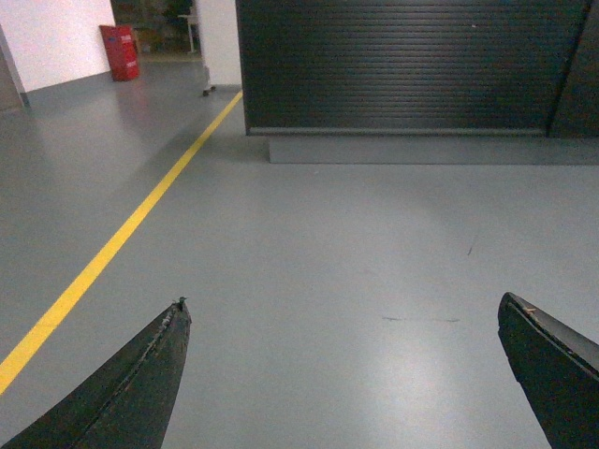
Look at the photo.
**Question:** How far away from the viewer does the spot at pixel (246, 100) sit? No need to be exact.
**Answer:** 154 centimetres.

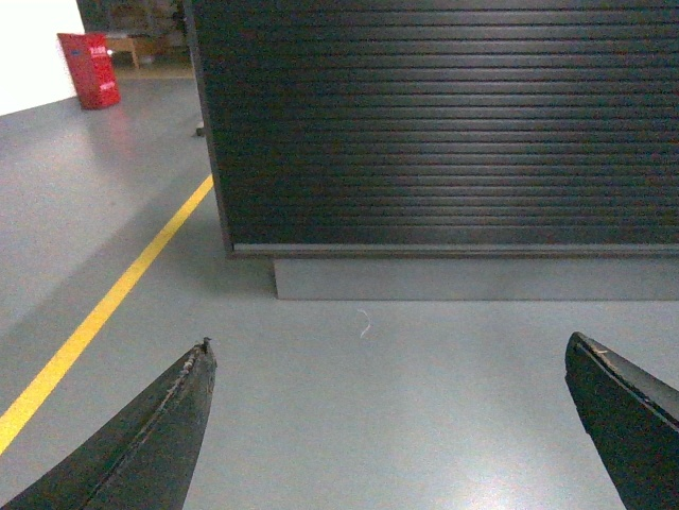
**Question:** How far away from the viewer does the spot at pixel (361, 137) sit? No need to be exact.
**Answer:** 85 centimetres.

